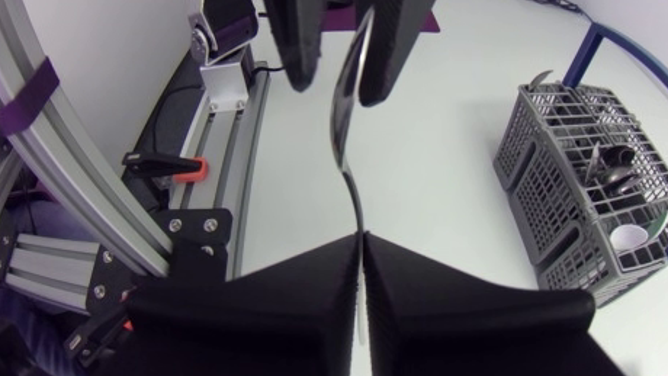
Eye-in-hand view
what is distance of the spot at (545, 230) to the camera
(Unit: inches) 10.7
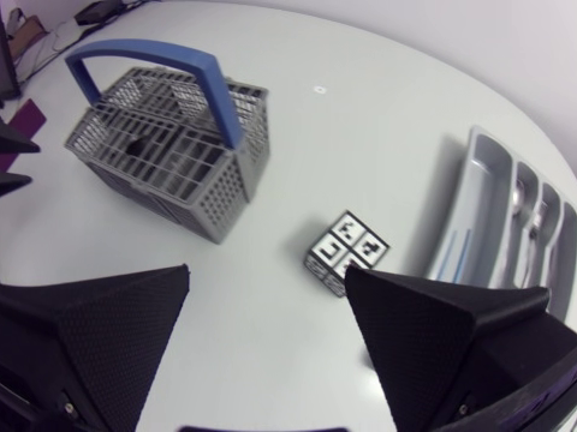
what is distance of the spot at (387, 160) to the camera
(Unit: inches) 14.4
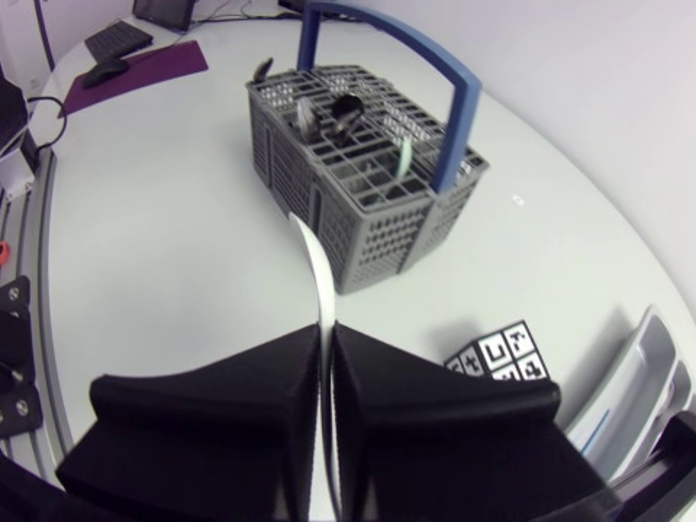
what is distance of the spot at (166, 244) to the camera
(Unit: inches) 12.4
